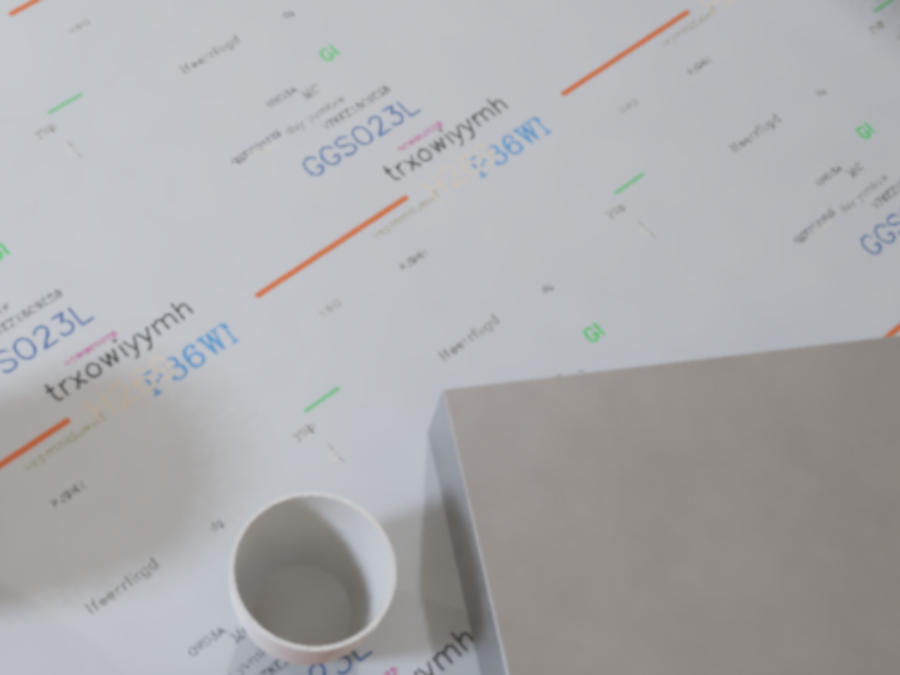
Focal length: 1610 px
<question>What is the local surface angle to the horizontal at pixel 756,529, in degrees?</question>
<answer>0</answer>
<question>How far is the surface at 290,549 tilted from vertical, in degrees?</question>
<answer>18</answer>
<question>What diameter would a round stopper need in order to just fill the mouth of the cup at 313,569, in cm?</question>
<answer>5.2</answer>
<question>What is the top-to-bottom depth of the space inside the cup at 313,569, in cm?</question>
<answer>4.5</answer>
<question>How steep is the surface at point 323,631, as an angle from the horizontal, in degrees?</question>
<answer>0</answer>
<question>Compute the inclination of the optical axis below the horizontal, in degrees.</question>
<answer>61</answer>
